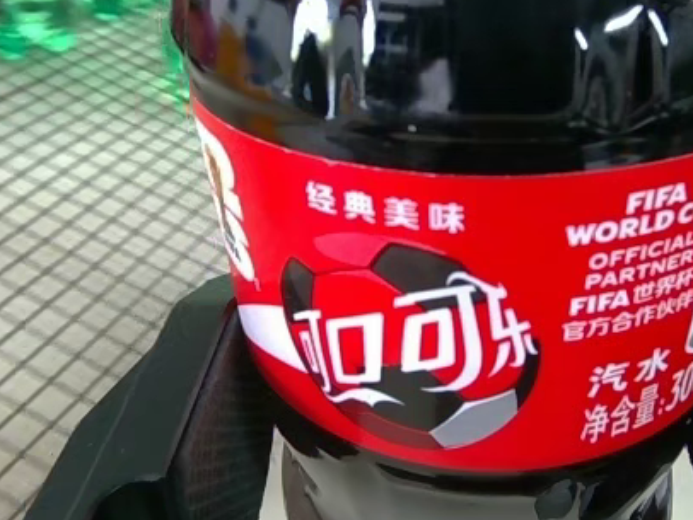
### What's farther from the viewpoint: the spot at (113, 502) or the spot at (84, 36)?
spot at (84, 36)

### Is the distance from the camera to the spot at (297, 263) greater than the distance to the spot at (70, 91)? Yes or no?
no

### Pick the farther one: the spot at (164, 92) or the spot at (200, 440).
spot at (164, 92)

